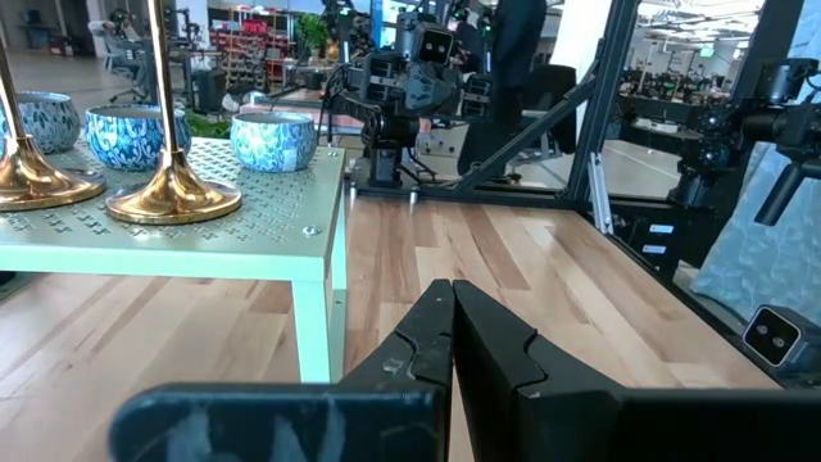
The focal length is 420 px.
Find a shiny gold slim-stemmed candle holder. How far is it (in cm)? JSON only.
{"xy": [177, 199], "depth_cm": 20.4}
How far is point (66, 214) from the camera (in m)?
0.198
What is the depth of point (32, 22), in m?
4.146
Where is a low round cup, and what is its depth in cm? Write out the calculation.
Pixel: (49, 114)
Opposite edges: (43, 92), (59, 152)
Span in the image = √((59 − 43)² + (152 − 92)²) = 62 px
Physical span ≈ 4.1 cm
Depth = focal length × physical span ÷ span in the image = 420 × 4.1 ÷ 62 = 27.8 cm
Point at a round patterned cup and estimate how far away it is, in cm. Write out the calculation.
Pixel: (272, 135)
Opposite edges: (231, 141), (316, 141)
Span in the image = 316 − 231 = 85 px
Physical span ≈ 5.9 cm
Depth = focal length × physical span ÷ span in the image = 420 × 5.9 ÷ 85 = 29.2 cm
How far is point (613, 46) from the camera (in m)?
0.671
